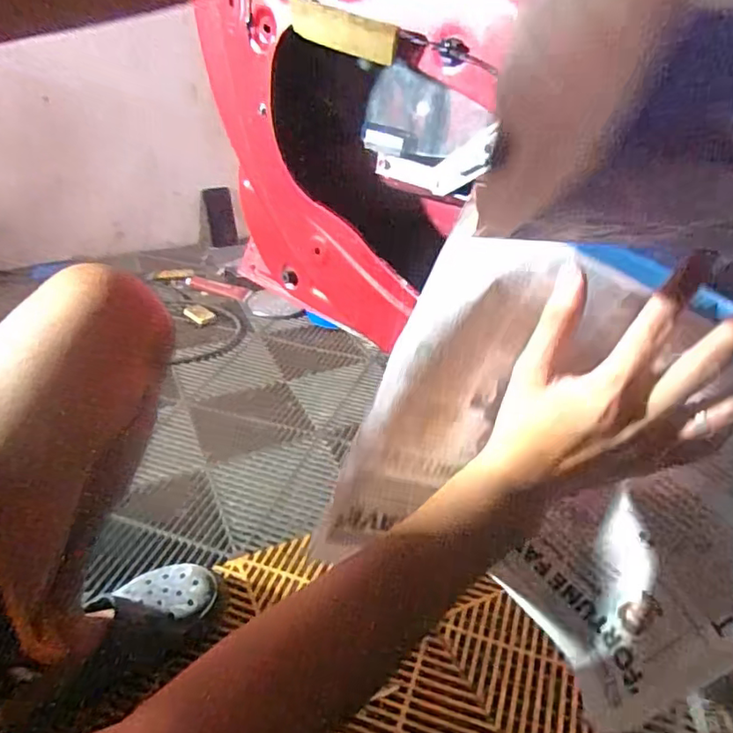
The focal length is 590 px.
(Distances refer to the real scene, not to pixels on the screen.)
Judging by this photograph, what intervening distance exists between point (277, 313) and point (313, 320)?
89 millimetres

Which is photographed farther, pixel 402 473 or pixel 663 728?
pixel 663 728

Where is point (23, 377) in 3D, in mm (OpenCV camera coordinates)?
(-279, 9, 477)

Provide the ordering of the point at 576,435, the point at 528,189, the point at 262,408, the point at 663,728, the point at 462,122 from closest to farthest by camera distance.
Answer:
the point at 528,189 < the point at 576,435 < the point at 462,122 < the point at 663,728 < the point at 262,408

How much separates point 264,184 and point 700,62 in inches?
21.04

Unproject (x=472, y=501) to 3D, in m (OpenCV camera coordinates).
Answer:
(0.063, 0.080, 0.348)

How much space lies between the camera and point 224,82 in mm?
584

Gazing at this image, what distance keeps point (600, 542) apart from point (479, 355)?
180 millimetres

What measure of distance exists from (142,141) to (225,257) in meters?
0.363

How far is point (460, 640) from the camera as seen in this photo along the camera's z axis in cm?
72.9

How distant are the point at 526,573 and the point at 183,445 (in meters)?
0.680

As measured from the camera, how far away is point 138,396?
51.7 cm

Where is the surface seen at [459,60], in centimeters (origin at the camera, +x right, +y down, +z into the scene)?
(6.9, -22.7, 43.5)

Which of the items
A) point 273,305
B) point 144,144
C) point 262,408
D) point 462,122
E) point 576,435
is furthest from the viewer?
point 144,144

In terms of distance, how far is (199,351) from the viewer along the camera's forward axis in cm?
123.6

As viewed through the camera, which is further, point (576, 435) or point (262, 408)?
point (262, 408)

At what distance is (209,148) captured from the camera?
1581 millimetres

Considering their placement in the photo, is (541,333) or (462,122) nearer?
(541,333)

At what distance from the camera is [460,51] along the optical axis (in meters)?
0.430

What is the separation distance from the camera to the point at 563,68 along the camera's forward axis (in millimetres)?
129

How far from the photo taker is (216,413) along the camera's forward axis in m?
1.069

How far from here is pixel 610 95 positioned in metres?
0.134

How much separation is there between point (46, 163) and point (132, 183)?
8.17 inches
